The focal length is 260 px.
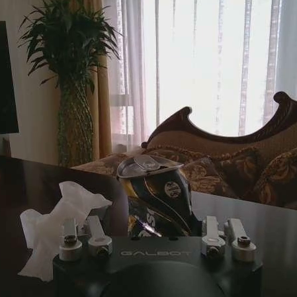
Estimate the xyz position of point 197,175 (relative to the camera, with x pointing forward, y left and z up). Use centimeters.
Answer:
(129.4, -24.1, -13.5)

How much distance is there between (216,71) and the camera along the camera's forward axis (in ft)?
6.89

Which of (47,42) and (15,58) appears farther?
(15,58)

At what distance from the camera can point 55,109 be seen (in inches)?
108.86

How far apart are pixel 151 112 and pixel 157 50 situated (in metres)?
0.56

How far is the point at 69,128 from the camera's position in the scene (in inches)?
84.34

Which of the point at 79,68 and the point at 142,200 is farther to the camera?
the point at 79,68

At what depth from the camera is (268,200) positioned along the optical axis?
117.2 centimetres

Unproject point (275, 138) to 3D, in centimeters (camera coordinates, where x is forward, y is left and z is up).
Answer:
(141.0, -67.5, 5.3)

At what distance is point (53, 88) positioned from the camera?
2.72 meters

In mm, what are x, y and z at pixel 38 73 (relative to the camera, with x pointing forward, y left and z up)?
(2565, 1107, 755)

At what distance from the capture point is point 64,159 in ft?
7.01

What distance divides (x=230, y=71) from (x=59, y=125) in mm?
1416

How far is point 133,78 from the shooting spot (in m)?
2.53

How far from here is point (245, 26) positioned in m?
1.94

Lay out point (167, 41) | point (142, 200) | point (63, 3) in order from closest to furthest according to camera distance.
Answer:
point (142, 200) < point (63, 3) < point (167, 41)

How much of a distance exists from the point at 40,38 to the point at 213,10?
1.35 meters

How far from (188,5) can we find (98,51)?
82.5 centimetres

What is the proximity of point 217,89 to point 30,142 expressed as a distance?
1867 millimetres

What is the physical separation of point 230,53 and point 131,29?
97.8 centimetres

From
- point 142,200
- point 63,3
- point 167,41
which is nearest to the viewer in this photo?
point 142,200

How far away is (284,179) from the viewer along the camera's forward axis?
1.16 metres
